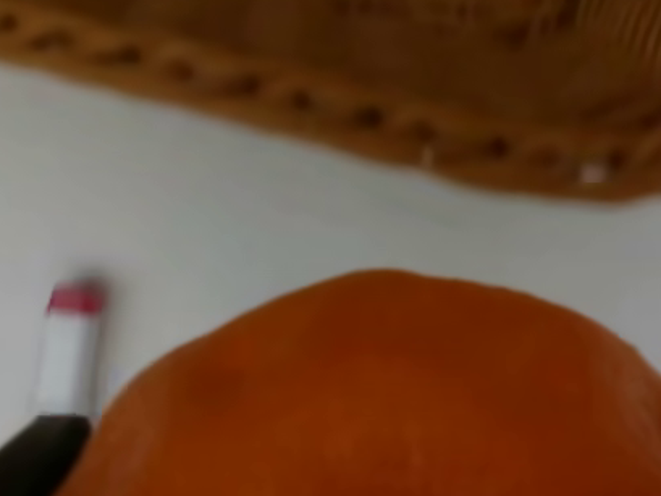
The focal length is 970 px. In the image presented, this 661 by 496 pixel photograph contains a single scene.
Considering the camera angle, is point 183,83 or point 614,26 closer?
point 183,83

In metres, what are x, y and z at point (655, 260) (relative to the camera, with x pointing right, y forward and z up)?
(0.094, 0.281, -0.004)

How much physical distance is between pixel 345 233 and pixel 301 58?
72mm

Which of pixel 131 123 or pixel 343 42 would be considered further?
pixel 131 123

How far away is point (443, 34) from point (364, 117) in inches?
2.61

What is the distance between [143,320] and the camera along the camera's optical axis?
286 mm

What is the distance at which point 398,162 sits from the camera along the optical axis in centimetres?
21.5

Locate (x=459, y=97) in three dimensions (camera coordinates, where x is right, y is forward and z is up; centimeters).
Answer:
(3.0, 22.1, 3.4)

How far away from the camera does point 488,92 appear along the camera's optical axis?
0.231 meters

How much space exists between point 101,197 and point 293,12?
79 millimetres

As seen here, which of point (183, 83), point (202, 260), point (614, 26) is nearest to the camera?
point (183, 83)

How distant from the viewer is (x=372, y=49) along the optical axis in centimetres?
24.4

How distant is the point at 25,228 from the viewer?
28.4cm

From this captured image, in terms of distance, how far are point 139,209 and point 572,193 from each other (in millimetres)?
128

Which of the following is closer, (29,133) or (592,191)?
(592,191)

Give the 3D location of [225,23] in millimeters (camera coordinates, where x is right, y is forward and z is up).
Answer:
(-25, 234, 54)

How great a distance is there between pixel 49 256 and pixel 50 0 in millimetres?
91

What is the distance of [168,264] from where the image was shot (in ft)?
0.932

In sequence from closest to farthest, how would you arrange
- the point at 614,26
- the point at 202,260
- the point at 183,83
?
1. the point at 183,83
2. the point at 614,26
3. the point at 202,260

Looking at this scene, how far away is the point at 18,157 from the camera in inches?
11.12

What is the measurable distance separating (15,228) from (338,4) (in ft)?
0.370

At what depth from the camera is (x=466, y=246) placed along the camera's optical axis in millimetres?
282

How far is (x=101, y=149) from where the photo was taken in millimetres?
281
